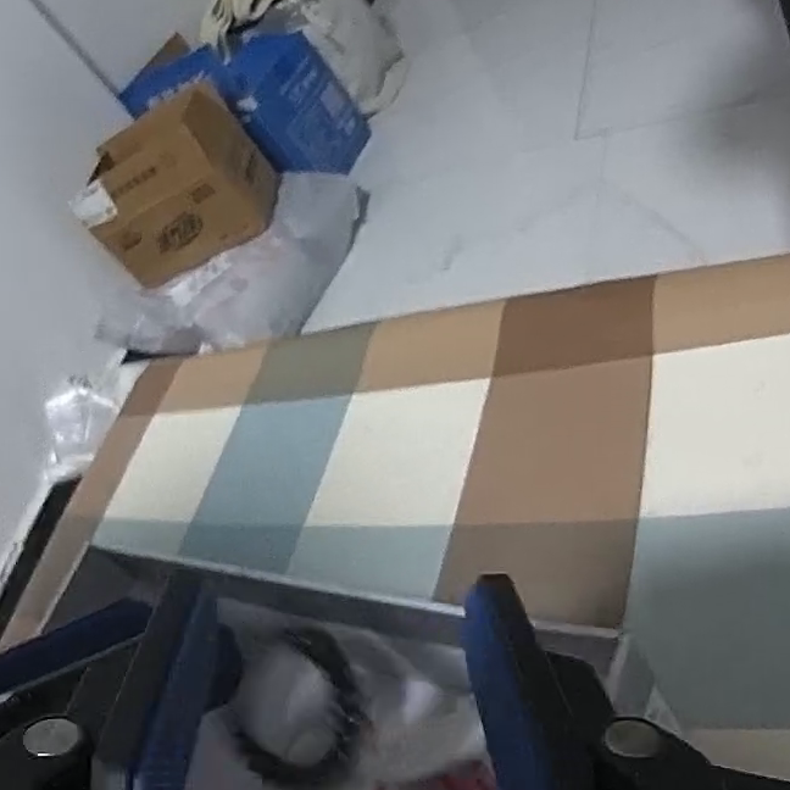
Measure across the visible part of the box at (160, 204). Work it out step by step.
Real size ≈ 29.1 cm
Edges: (105, 246), (248, 138)
Apparent size = √((248 − 105)² + (246 − 138)²) = 179 px
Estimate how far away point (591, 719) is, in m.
0.073
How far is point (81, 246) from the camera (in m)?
1.229
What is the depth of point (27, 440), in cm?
112.7
